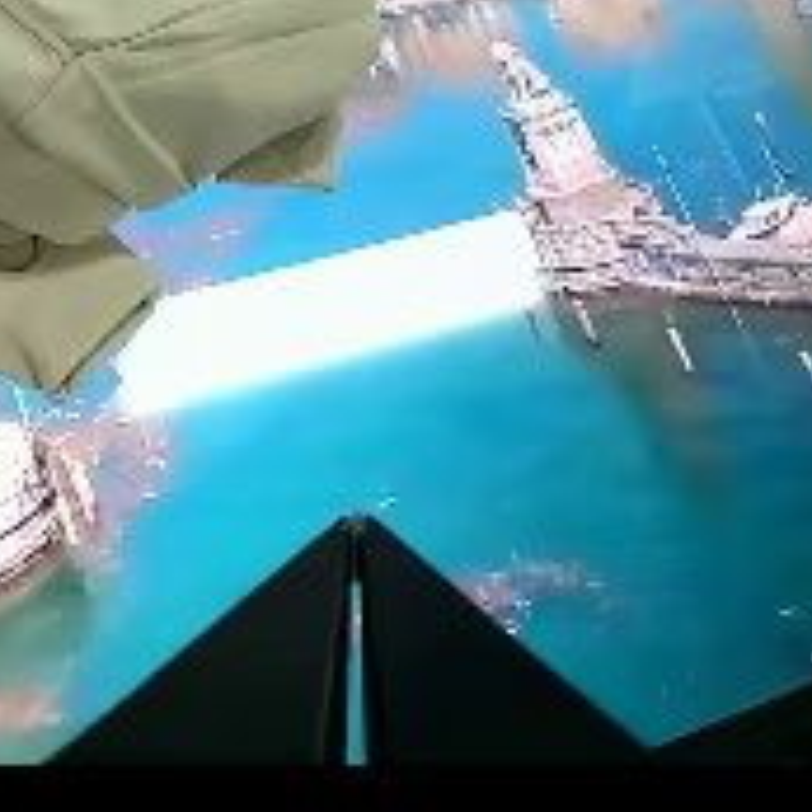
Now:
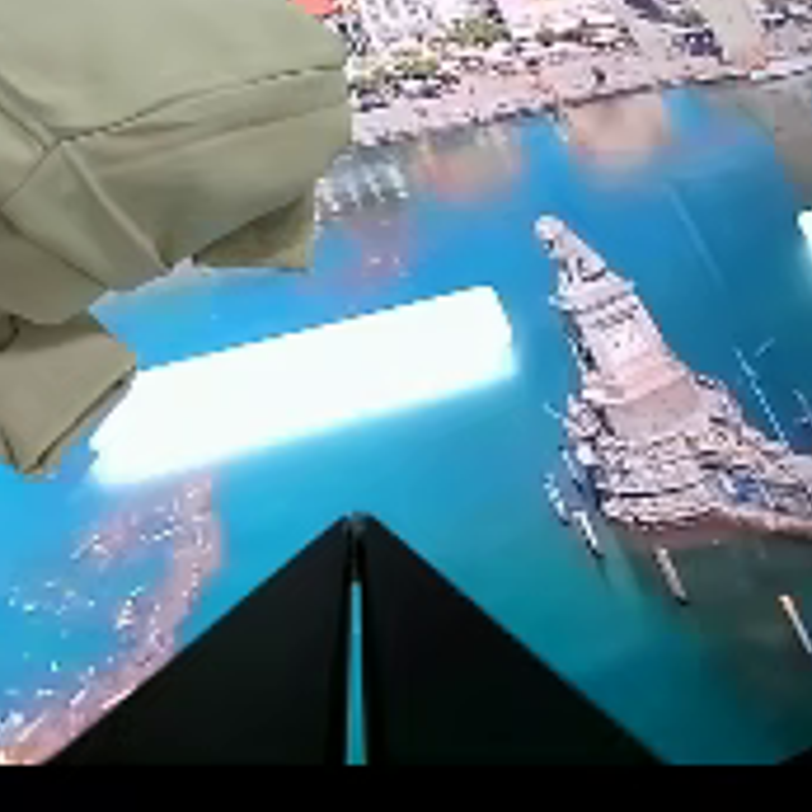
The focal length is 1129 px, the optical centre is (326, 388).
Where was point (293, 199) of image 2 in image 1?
[319, 114]
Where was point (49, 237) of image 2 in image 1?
[69, 154]
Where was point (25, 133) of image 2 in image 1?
[44, 46]
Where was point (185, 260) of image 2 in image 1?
[209, 177]
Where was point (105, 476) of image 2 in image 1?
[129, 404]
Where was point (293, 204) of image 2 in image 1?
[319, 119]
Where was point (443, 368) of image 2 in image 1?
[472, 288]
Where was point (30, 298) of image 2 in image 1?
[52, 217]
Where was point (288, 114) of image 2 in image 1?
[313, 25]
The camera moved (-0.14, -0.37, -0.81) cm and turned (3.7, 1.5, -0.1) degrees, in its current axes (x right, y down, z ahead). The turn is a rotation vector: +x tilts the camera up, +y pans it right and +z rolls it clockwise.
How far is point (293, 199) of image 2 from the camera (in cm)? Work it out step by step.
Same point in image 1: (319, 114)
Lens distortion: small
With the camera's turn undone = (319, 114) rotated by (-3.7, -1.5, 0.1) degrees = (290, 190)
Disparity in y = 190 - 199 = -9 px, too small to triangulate
Depth ~ 59.4 cm
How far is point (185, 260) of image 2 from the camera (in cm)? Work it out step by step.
Same point in image 1: (209, 177)
Lens distortion: small
With the camera's turn undone = (209, 177) rotated by (-3.7, -1.5, 0.1) degrees = (181, 251)
Disparity in y = 251 - 260 = -9 px, too small to triangulate
Depth ~ 59.9 cm
